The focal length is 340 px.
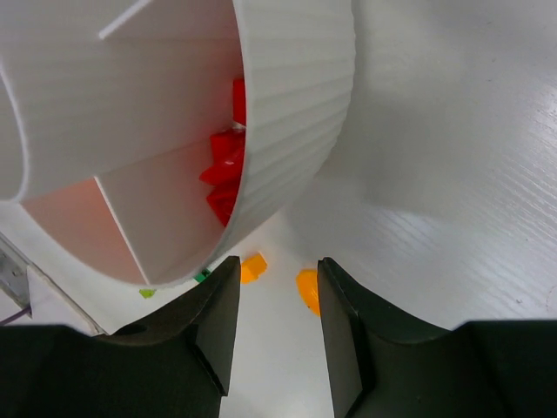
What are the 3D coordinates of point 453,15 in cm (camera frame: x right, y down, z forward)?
(6.2, -7.2, 12.4)

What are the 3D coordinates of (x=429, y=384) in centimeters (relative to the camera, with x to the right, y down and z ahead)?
(2.0, 2.3, 4.6)

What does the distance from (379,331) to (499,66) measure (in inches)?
4.39

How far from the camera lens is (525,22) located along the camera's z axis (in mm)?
115

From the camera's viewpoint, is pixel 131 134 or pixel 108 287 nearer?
pixel 131 134

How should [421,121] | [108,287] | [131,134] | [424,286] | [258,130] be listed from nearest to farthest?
[258,130]
[131,134]
[421,121]
[424,286]
[108,287]

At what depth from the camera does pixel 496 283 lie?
0.155 meters

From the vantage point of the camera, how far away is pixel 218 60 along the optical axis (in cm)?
13.8

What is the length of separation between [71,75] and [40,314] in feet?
1.656

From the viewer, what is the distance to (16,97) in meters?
0.083

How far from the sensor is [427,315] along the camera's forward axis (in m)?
0.180

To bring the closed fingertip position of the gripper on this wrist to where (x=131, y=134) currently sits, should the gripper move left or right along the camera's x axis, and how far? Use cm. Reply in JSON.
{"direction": "left", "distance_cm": 4.9}

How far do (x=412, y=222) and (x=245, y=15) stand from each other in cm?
12.6

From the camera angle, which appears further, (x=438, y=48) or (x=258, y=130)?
(x=438, y=48)

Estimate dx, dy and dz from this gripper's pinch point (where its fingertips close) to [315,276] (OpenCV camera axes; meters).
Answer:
(0.021, 0.016, 0.053)

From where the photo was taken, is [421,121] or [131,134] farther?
[421,121]

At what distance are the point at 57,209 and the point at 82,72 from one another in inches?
2.89

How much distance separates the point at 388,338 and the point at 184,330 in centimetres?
4.1

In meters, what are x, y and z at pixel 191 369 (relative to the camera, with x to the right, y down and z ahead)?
(-0.019, 0.032, 0.069)

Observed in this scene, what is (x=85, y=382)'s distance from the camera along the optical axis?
38mm

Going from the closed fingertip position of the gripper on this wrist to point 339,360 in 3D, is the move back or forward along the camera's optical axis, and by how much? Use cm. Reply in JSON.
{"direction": "back", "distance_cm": 5.3}

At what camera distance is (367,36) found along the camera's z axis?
14.0 cm

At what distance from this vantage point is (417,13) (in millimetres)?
129

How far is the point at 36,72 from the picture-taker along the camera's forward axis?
85 millimetres

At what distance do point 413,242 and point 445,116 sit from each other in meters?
0.061

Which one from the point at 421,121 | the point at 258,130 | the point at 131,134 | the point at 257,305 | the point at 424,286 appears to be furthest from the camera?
the point at 257,305

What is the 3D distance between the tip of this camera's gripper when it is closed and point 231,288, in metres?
0.033
